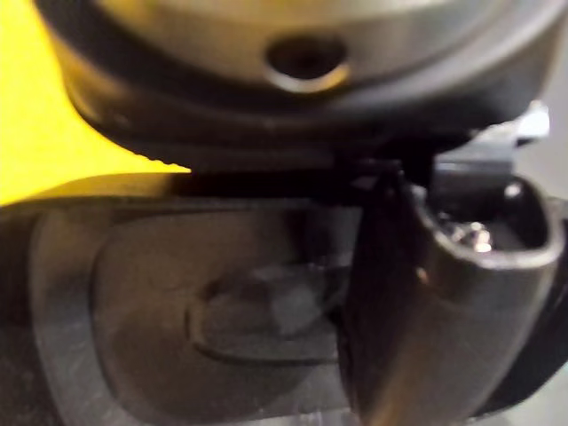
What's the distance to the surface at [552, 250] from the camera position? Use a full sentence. In camera coordinates, the surface at [552, 250] has a depth of 5 centimeters.
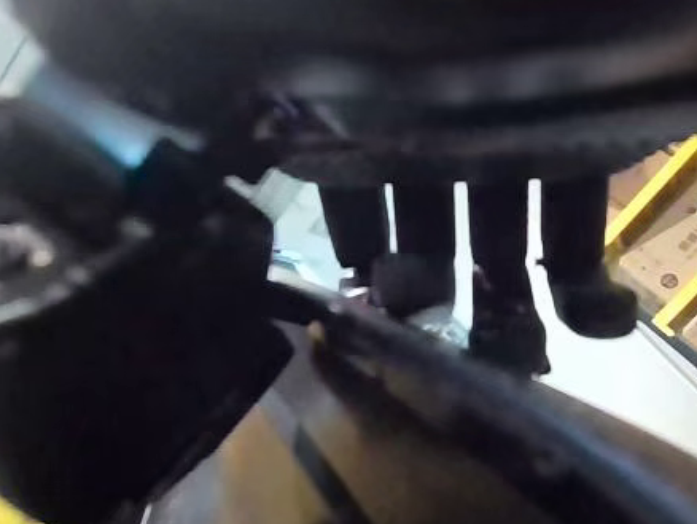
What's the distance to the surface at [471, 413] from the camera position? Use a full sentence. In camera coordinates, the surface at [471, 413] has a depth of 6 centimeters.
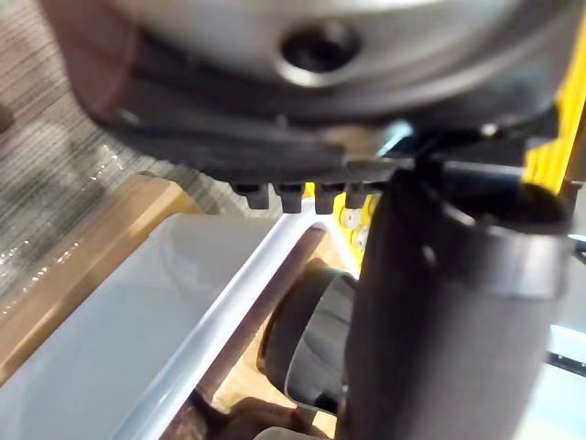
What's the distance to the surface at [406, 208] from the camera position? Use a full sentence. In camera coordinates, the surface at [406, 208] has a depth of 5 centimeters.
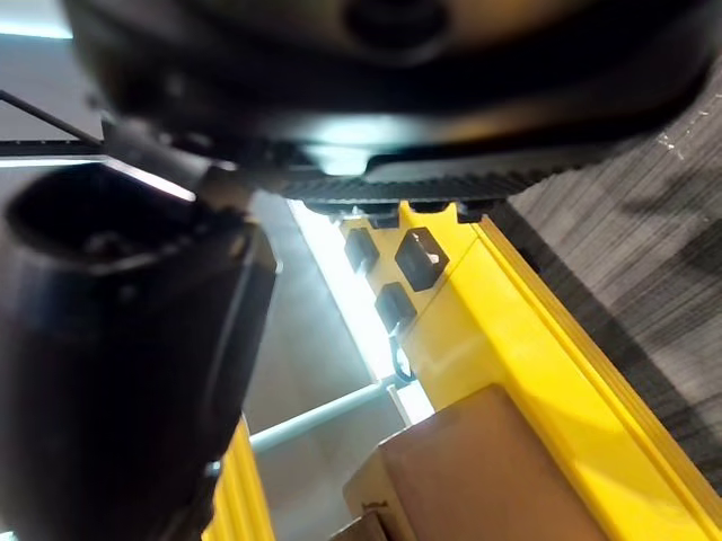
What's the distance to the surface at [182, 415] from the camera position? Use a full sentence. In camera coordinates, the surface at [182, 415] has a depth of 5 centimeters.
